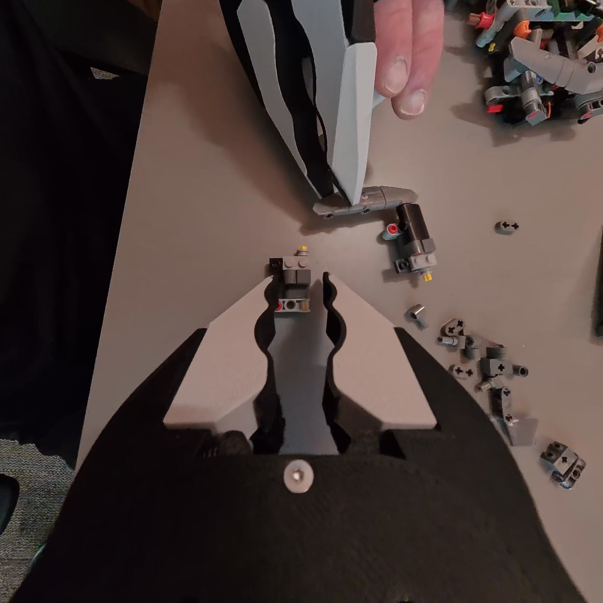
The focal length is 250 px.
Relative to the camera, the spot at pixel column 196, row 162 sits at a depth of 6 inches.
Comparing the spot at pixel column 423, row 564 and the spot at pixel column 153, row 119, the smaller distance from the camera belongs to the spot at pixel column 423, row 564.
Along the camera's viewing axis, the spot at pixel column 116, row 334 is 6 inches out.
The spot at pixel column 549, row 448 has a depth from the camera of 7 inches.
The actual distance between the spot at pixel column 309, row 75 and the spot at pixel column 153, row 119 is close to 4 inches.
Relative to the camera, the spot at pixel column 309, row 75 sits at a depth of 5 inches.
